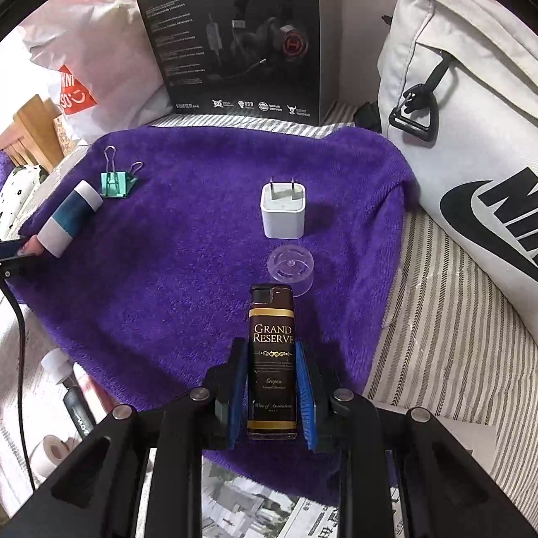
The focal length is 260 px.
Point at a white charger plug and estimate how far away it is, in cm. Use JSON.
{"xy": [283, 200], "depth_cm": 15.2}
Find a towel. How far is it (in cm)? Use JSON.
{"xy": [145, 299], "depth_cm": 16.2}
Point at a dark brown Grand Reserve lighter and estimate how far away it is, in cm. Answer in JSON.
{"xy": [272, 380], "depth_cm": 11.0}
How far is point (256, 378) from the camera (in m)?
0.110
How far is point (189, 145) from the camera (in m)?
0.208
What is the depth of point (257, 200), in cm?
19.0
